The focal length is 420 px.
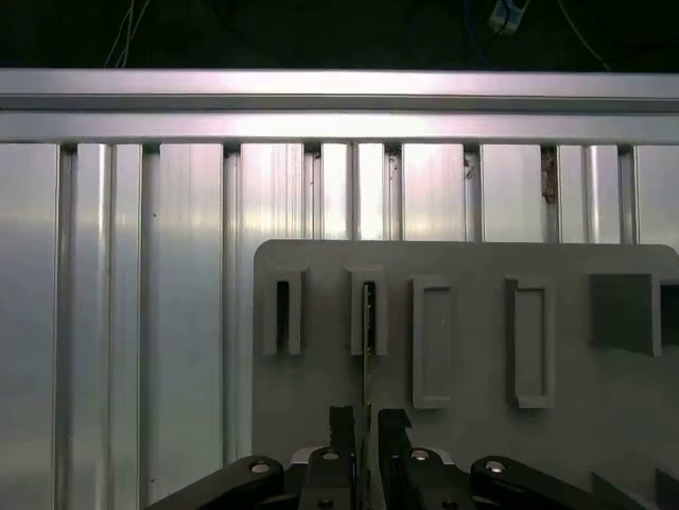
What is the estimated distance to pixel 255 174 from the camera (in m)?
0.207

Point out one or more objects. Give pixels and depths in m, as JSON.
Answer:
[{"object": "grey fixture tray", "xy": [308, 405], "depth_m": 0.196}]

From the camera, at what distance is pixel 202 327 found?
203 millimetres

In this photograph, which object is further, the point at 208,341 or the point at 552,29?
the point at 552,29

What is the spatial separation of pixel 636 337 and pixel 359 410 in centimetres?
12.0

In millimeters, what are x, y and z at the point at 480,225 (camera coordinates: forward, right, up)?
(210, 71, 18)

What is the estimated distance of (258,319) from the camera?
0.642 ft

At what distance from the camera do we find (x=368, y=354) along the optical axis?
0.603 ft

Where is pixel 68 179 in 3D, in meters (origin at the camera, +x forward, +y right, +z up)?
(0.210, -0.136, 0.041)

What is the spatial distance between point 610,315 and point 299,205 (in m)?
0.151

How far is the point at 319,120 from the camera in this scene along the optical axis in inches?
8.25

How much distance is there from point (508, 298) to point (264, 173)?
5.17 inches

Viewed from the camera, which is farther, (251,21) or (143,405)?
(251,21)

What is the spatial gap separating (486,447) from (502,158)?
14.0 centimetres

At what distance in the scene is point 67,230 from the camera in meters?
0.207

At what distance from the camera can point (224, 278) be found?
20.6 cm

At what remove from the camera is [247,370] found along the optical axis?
202mm

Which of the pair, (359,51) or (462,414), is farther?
(359,51)
